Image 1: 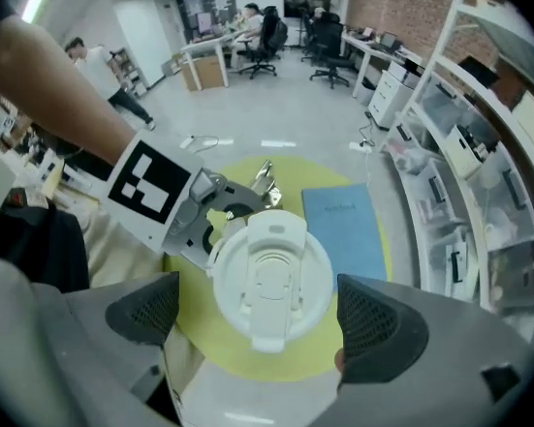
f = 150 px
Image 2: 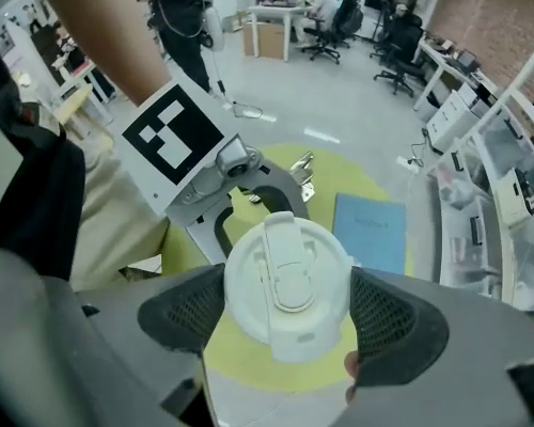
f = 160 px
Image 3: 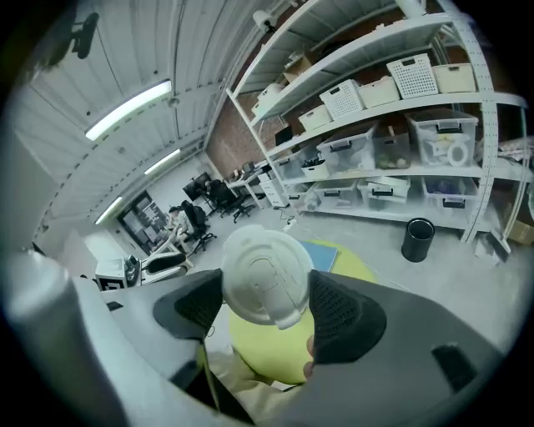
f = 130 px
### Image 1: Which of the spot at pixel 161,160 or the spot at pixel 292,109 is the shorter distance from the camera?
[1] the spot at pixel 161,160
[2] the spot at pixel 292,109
1

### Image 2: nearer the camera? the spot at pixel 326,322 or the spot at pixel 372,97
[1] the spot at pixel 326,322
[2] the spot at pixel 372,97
1

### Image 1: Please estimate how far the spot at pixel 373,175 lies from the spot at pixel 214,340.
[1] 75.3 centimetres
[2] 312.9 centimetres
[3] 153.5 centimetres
3

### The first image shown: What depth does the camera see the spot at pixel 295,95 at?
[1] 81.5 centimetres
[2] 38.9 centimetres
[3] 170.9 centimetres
3

